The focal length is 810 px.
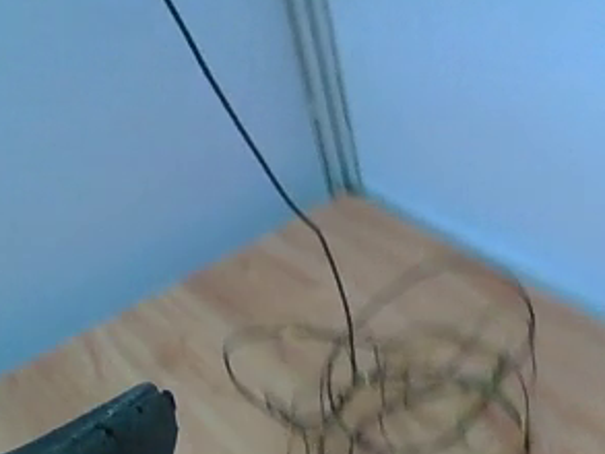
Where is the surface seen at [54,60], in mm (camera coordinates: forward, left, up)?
(754, 214, 144)

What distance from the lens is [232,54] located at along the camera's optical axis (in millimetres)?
840

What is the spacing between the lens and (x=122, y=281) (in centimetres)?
85.4

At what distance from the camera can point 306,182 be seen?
3.072 ft

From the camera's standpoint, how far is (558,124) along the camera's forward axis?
0.62 meters

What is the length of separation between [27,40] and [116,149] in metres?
0.12

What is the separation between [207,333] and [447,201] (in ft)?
0.88

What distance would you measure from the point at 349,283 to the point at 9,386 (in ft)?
1.05

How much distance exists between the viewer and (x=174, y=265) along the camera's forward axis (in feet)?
2.89

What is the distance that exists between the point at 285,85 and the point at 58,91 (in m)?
0.23

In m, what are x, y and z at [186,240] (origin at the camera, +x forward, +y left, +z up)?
(0.878, 0.119, -0.016)

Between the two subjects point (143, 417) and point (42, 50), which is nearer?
point (143, 417)

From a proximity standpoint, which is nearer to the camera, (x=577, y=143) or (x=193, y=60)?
(x=577, y=143)

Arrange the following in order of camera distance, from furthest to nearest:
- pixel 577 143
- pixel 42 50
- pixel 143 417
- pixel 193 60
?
pixel 193 60, pixel 42 50, pixel 577 143, pixel 143 417

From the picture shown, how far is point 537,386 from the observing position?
59.3 centimetres

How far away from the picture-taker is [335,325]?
2.346 ft

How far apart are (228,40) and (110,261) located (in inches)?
9.85

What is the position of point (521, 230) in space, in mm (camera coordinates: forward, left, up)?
(718, -200, -3)

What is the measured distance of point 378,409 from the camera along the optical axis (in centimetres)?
61.2

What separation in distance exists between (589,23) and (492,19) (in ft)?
0.33

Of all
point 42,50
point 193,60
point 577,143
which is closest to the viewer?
point 577,143

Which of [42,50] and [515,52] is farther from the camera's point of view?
[42,50]

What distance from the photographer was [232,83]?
2.788 ft
